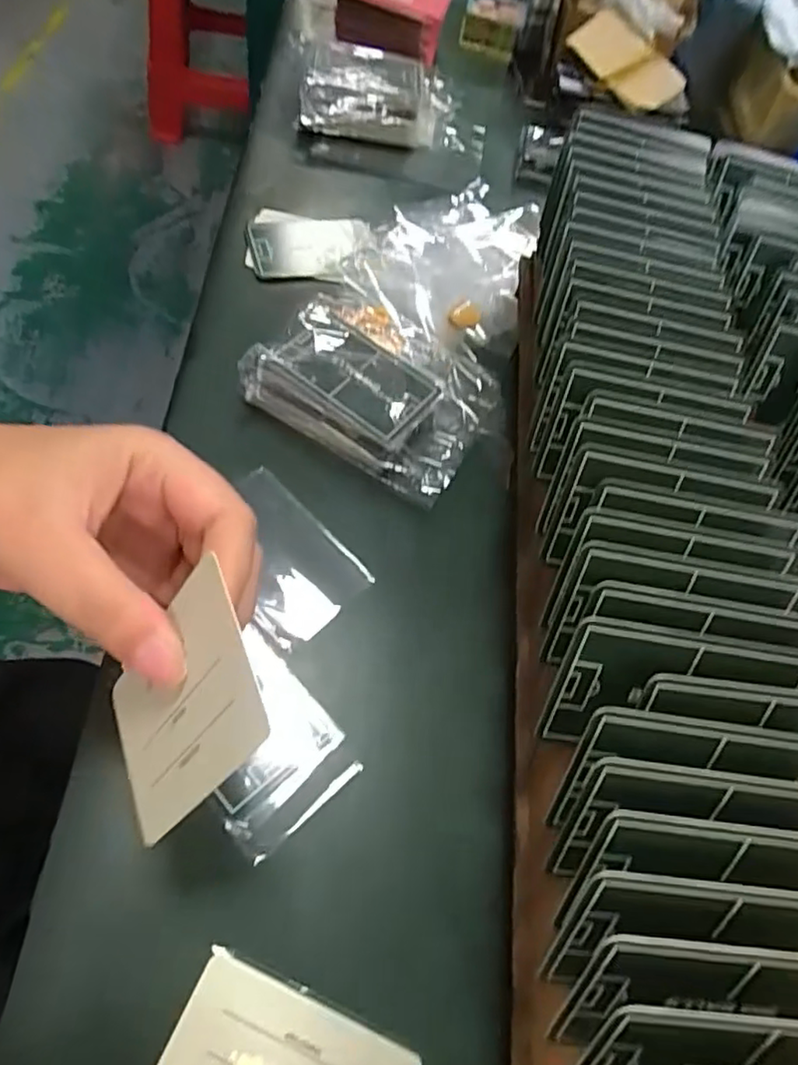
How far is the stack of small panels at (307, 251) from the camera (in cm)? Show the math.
Edge pixels: (246, 226), (366, 240)
Physical size ≈ 8.1 cm
Size in pixels = √((366 - 246)² + (240 - 226)²) = 121 px
Focal length ≈ 620 px
Depth = focal length × physical size / size in pixels = 620 × 8.1 / 121 = 41.5 cm
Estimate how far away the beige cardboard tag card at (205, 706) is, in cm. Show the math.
Edge pixels: (211, 554), (144, 846)
Physical size ≈ 8.6 cm
Size in pixels = √((211 - 144)² + (846 - 554)²) = 300 px
Depth = focal length × physical size / size in pixels = 620 × 8.6 / 300 = 17.8 cm
